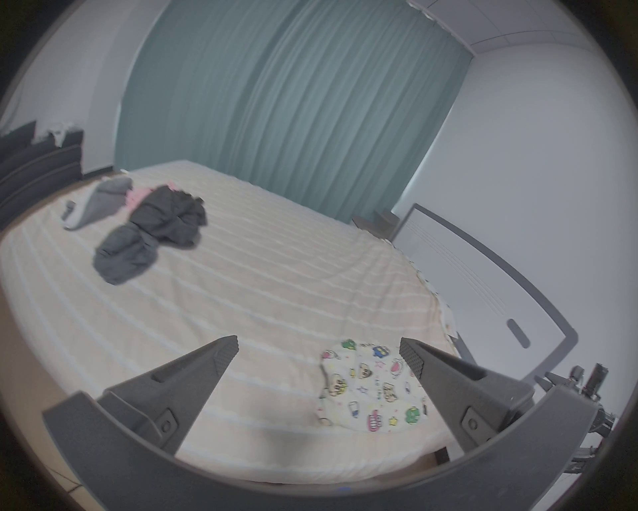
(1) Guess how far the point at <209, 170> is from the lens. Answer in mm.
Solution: ~1116 mm.
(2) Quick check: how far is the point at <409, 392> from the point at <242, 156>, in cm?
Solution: ~190.9 cm.
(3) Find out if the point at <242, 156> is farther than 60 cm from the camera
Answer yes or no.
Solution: Yes.
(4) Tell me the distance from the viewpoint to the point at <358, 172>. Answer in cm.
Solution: ~156.8 cm.
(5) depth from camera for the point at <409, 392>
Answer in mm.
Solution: ~333 mm.
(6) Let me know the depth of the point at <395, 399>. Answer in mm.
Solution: ~305 mm.
